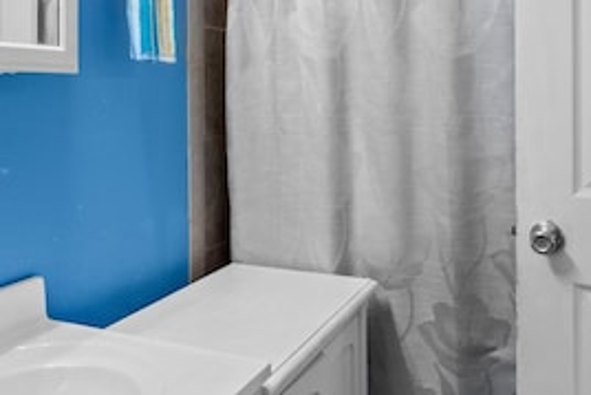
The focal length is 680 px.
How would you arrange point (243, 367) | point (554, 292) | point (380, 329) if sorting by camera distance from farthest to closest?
point (380, 329) > point (554, 292) > point (243, 367)

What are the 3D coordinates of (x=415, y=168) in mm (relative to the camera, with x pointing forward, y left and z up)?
(1657, -282, 73)

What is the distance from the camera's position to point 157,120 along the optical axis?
1.62 meters

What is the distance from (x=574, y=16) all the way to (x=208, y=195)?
99cm

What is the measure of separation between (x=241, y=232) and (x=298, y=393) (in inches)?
24.0

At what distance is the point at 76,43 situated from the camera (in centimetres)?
120

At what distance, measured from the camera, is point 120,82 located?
147 centimetres

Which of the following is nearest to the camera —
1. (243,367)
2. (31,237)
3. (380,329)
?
(243,367)

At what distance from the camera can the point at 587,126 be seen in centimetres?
141

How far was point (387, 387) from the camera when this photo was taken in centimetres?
177

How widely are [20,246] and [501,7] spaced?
44.9 inches

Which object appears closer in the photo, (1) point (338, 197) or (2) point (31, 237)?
(2) point (31, 237)

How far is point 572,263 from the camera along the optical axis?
1463 millimetres

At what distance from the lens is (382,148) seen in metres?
1.67

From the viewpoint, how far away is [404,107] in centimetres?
164

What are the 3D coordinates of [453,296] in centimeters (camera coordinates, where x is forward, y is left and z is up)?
(167, -36, -23)

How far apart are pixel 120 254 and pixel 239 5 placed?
2.36ft

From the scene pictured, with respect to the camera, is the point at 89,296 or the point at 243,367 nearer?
the point at 243,367

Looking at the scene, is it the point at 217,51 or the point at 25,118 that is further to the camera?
the point at 217,51

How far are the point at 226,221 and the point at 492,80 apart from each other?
2.68 ft

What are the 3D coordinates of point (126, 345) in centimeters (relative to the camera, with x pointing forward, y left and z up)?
(113, 28, -24)

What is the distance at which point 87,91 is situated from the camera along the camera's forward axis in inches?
54.1

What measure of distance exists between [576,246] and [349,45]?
0.68 m
